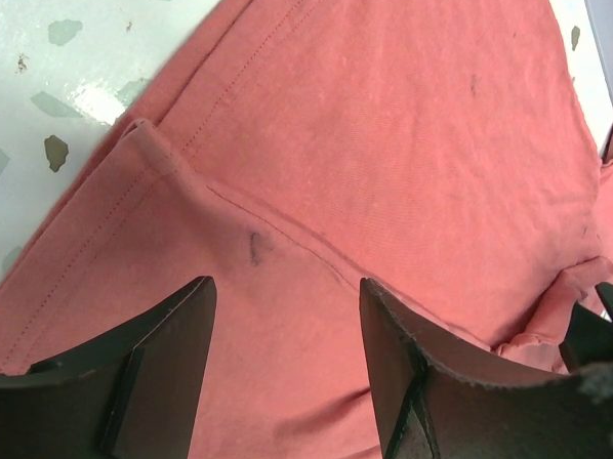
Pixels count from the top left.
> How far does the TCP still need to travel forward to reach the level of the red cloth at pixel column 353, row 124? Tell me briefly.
101 mm or so.
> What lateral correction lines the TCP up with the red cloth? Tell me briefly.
Looks like 33 mm right.
